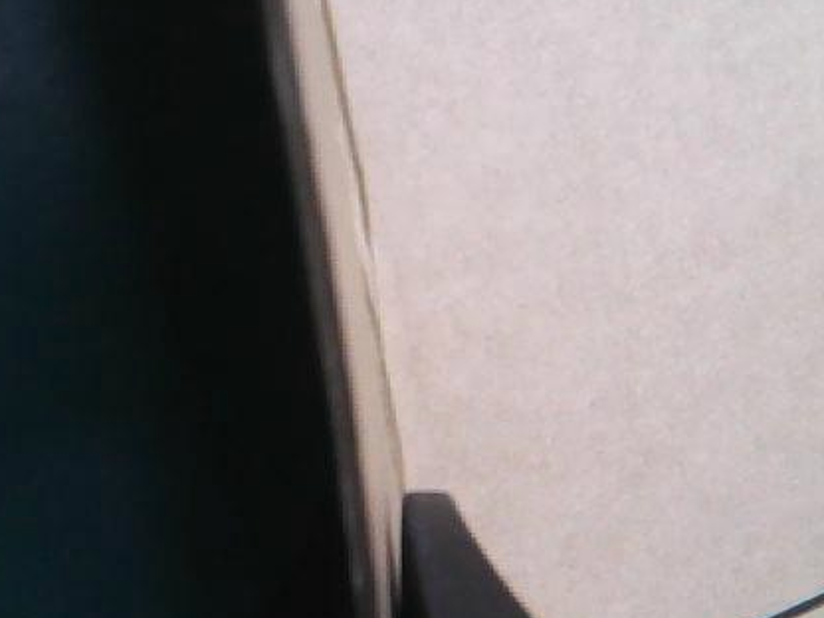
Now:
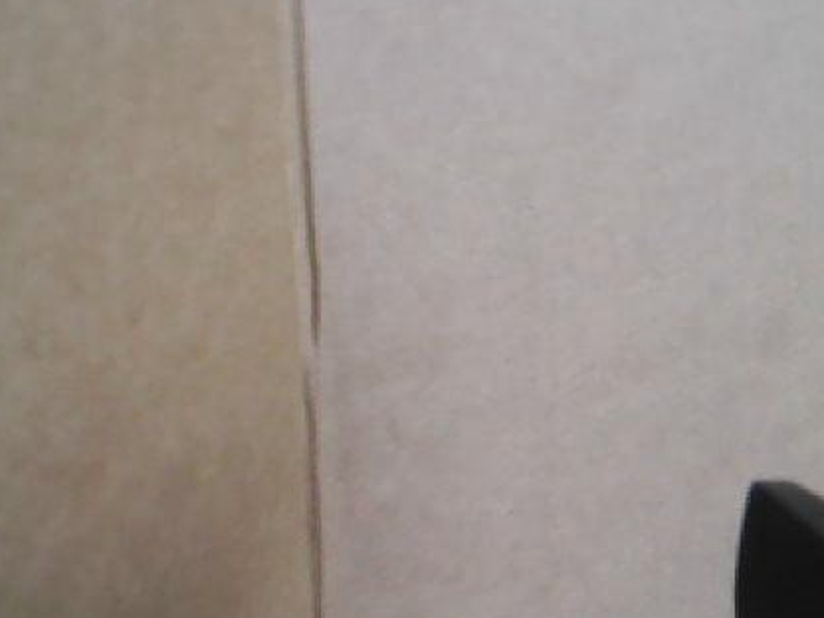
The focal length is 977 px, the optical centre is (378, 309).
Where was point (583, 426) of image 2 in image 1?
[668, 315]
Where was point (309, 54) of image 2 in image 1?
out of view
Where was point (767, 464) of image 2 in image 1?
out of view
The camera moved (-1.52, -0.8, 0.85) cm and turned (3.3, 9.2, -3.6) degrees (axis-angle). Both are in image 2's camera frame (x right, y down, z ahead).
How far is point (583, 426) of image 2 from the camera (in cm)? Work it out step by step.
Same point in image 1: (668, 315)
Lens distortion: small
Corrected for the turn = (668, 315) rotated by (-3.3, -9.2, 3.6) degrees = (502, 383)
Shift in x = 502 - 583 = -81 px
Pixels from centre = 502 - 378 = 124 px
Depth = (focal length * move right - pixels from centre * move ahead) / shift = (977 * (-1.52) - 124 * 0.85) / (-81) = (-1485.04 - 105.4) / (-81) = -1590.44 / (-81) = 19.6 cm
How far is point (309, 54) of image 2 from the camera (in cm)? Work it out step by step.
Same point in image 1: out of view, so can't triangulate
Depth by eye ~ 14.6 cm
